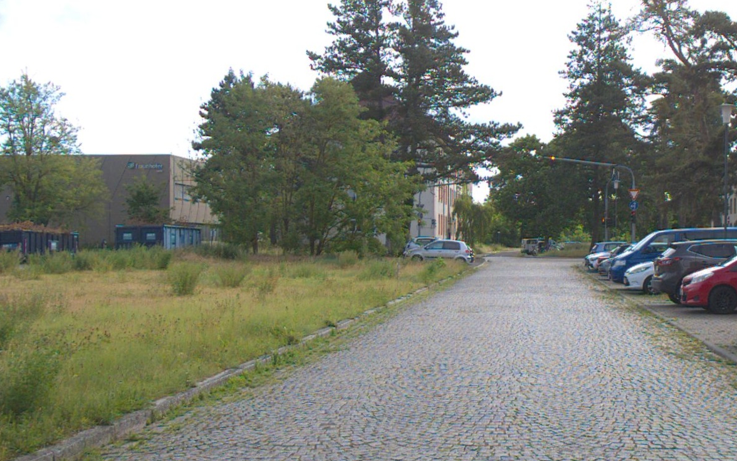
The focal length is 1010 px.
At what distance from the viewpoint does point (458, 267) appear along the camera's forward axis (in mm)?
47010

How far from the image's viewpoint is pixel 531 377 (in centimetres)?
1074

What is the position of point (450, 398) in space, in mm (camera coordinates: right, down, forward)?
(771, 1509, 9494)

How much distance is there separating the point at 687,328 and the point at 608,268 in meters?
23.8

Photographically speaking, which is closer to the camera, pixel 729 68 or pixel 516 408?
pixel 516 408

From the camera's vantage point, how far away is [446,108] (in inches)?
3136

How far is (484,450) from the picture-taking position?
733cm

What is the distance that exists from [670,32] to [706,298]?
59576mm

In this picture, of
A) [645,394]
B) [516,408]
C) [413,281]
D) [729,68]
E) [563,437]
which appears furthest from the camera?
[729,68]

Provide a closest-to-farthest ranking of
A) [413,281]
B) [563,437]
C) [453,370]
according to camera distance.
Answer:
1. [563,437]
2. [453,370]
3. [413,281]

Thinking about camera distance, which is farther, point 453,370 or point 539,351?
point 539,351

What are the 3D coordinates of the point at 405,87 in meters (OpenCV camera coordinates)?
(2.87, -10.49, 78.22)

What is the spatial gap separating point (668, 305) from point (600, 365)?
43.7 feet

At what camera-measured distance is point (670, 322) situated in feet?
64.2

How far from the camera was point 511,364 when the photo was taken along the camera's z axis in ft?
39.1

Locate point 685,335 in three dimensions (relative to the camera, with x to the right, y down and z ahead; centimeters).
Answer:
(533, 168, 1667)

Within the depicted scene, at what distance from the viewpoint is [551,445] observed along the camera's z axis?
24.2ft

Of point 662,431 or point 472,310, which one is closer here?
point 662,431

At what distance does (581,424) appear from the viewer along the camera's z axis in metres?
8.11

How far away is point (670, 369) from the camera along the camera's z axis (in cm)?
1161

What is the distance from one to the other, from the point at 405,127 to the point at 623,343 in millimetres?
62135

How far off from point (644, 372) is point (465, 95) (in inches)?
2631

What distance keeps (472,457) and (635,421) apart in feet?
6.28
